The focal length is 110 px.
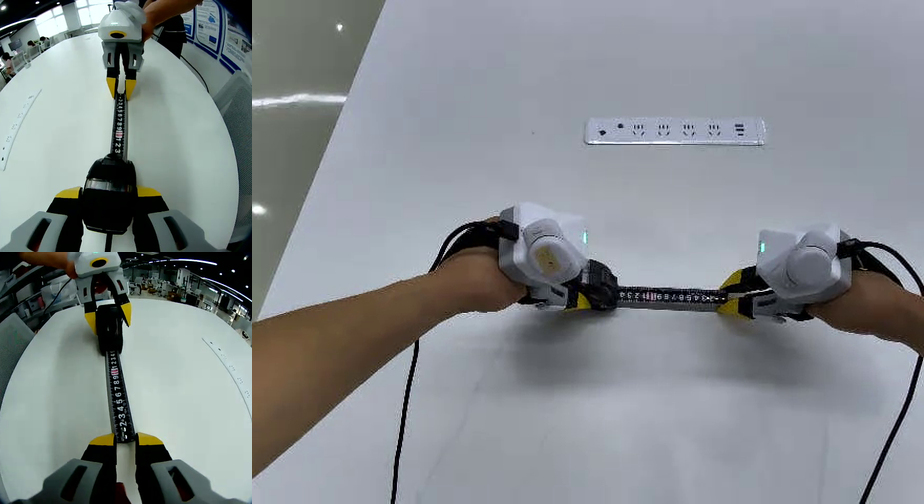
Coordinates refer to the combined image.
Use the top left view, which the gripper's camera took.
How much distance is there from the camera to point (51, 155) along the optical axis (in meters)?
0.164

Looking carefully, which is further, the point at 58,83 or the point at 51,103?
the point at 58,83

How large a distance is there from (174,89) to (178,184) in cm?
23.2

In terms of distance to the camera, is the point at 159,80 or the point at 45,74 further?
the point at 45,74

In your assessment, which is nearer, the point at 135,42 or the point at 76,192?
the point at 76,192

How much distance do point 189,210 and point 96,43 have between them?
90.3 centimetres

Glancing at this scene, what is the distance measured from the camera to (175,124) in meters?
0.207

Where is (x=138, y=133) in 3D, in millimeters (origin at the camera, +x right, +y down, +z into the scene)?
(22, 13, 194)

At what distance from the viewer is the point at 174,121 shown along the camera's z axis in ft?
0.692

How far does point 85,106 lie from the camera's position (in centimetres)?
23.0

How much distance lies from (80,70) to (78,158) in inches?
12.54

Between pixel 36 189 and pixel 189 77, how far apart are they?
0.523m

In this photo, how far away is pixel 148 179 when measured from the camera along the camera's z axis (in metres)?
0.150

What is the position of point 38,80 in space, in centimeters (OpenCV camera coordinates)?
(-36.6, -21.1, 34.2)

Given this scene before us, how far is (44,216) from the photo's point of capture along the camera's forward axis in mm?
40

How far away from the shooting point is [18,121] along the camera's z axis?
0.210m

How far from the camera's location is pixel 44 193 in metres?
0.123
